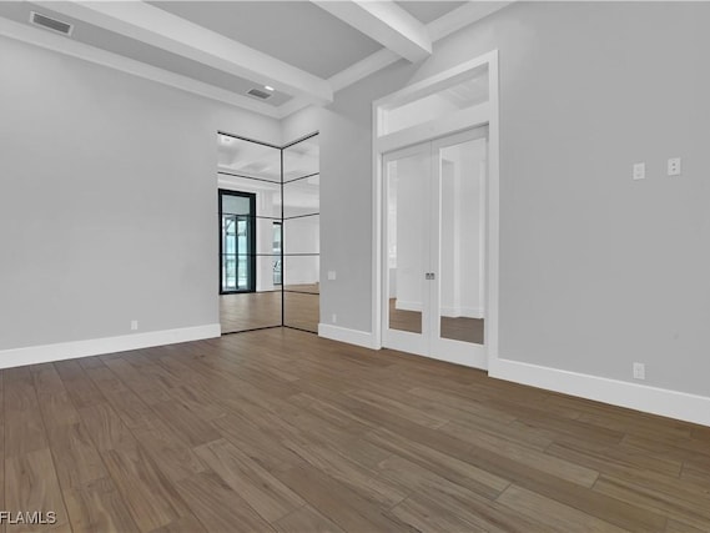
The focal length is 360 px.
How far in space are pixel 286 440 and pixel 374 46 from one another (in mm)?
4180

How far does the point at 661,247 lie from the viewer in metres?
2.45

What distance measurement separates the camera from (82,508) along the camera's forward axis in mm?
1659

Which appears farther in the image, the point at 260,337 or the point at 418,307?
the point at 260,337

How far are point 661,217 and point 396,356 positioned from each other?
109 inches

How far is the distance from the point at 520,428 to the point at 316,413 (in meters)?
1.40

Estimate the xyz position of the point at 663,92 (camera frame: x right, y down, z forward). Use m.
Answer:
(2.18, -1.23, 2.44)

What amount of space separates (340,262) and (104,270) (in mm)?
2859

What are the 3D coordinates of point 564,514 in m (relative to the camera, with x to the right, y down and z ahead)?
(0.91, 1.08, 1.52)

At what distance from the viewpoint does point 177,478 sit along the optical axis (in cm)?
186

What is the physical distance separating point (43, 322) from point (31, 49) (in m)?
2.95

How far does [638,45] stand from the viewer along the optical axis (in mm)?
2542

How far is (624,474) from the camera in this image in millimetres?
1791

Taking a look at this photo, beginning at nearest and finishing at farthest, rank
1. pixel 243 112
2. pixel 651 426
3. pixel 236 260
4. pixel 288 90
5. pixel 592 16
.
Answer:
pixel 651 426 → pixel 592 16 → pixel 288 90 → pixel 243 112 → pixel 236 260

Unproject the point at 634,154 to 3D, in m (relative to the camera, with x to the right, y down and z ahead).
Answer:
(2.07, -0.83, 2.56)

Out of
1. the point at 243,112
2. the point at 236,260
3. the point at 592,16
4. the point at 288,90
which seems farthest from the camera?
the point at 236,260

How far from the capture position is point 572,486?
1712 mm

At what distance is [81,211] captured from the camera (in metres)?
4.28

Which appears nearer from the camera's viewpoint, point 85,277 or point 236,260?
point 85,277

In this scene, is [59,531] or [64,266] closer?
[59,531]

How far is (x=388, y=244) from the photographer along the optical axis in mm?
4466

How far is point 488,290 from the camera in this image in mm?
3394

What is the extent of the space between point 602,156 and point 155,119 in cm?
509
